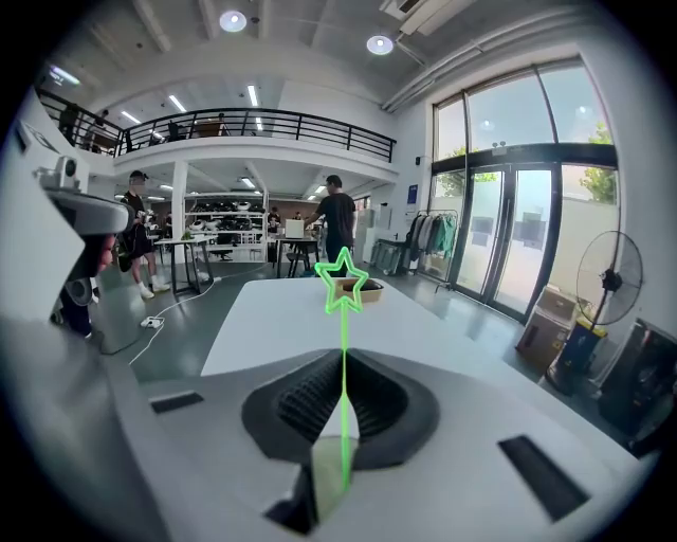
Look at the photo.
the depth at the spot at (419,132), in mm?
Its depth is about 3146 mm.
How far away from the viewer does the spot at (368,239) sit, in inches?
About 188.9 in.
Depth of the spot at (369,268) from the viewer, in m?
The spot at (369,268) sits about 4.285 m away.
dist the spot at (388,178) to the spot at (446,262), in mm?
They're about 2794 mm apart.
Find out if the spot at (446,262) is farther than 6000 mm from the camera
No.
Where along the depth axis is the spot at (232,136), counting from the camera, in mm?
2721 mm.
